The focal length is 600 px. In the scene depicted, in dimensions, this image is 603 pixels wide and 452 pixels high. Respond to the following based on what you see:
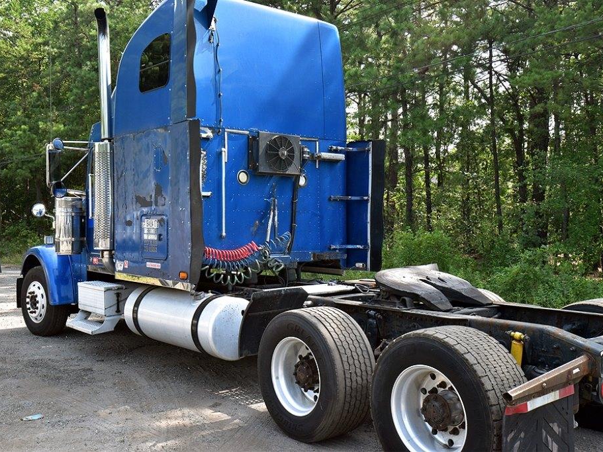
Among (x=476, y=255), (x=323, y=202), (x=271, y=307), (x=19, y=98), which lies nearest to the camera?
(x=271, y=307)

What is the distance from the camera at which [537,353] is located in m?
3.78

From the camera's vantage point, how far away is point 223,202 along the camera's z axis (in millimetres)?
5916

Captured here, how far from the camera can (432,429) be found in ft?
12.1

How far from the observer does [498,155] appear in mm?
20760

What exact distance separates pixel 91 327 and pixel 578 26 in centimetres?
1154

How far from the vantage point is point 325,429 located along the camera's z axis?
4225mm

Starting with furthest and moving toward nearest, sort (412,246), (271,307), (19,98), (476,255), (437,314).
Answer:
(19,98) > (476,255) > (412,246) > (271,307) > (437,314)

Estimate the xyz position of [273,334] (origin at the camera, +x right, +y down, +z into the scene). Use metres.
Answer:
(-0.23, 0.86, 4.75)

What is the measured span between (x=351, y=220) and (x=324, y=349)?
9.62 feet

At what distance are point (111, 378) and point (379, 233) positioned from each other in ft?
10.9

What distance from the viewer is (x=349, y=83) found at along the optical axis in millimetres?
16190

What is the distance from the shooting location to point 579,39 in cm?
1308

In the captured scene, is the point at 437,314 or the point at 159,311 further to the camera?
the point at 159,311

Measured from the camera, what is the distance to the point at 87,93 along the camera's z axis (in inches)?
895

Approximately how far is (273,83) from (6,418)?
4.02 m

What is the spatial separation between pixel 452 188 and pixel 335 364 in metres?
17.4

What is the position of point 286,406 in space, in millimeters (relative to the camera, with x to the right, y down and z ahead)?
(-117, 1378, 4585)

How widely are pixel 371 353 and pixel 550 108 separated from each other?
39.4 ft

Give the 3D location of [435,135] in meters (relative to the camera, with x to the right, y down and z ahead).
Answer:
(3.91, -2.64, 17.60)

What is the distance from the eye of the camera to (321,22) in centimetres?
687

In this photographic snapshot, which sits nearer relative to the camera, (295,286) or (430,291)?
(430,291)

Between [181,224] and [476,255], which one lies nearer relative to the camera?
[181,224]
